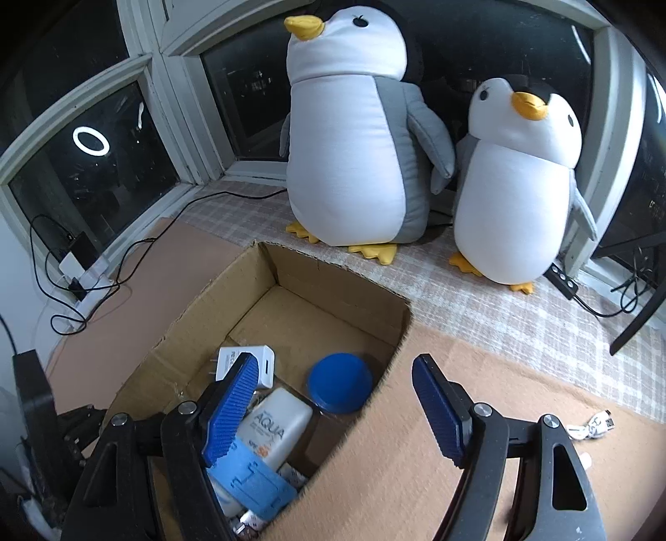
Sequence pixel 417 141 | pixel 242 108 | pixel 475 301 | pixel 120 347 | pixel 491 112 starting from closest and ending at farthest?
pixel 491 112 < pixel 417 141 < pixel 475 301 < pixel 120 347 < pixel 242 108

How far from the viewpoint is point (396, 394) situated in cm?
19.6

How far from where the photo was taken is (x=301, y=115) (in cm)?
21.1

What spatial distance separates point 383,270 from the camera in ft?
0.923

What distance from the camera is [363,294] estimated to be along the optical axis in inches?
7.95

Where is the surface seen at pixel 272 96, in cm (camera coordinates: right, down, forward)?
(-10.9, -33.4, 34.4)

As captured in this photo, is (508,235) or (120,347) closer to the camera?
(508,235)

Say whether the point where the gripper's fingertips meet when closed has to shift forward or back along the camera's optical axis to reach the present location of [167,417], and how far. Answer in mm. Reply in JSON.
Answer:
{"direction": "back", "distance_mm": 66}

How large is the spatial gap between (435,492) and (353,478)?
66mm

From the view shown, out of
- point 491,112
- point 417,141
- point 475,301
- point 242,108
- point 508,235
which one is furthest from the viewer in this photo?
point 242,108

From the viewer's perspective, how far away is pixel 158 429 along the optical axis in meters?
0.060

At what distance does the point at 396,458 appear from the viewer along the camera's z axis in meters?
0.163

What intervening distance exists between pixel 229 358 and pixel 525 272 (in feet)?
0.953

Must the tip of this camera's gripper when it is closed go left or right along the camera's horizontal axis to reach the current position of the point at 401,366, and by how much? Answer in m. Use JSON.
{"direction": "right", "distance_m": 0.056}

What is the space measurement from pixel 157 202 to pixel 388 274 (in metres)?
0.546

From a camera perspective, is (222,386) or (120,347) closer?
(222,386)

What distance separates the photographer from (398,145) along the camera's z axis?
20.5 centimetres

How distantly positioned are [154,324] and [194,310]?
0.141 m

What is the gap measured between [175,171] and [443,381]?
67.4 cm

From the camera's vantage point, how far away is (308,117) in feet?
0.673

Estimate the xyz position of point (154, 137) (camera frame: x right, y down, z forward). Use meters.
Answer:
(-0.413, -0.348, 0.402)

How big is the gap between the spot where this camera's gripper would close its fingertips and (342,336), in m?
0.101

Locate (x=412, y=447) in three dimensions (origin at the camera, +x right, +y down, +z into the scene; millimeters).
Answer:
(60, 123, 166)

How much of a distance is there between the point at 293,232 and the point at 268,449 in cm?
27.1

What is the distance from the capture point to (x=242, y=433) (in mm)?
163

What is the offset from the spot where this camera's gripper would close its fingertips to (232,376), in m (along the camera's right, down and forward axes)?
(-0.041, -0.002, -0.038)
